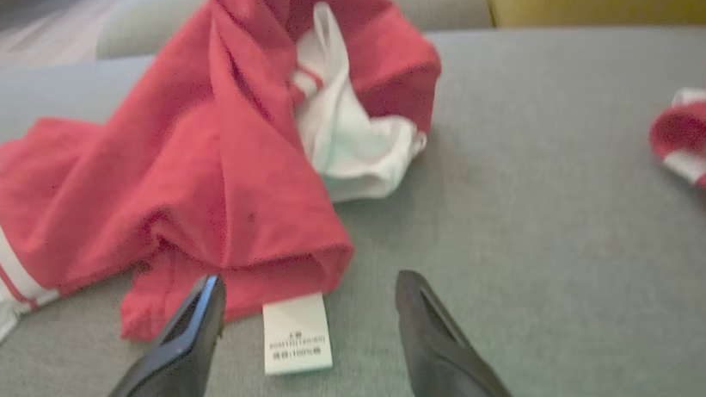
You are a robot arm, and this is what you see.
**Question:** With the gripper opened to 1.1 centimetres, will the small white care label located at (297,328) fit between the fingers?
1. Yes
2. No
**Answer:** 2

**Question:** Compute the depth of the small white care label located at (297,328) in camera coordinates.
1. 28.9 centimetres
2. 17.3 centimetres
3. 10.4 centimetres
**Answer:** 2

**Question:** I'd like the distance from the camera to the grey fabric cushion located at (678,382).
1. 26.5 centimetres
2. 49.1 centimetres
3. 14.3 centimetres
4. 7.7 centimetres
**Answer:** 3

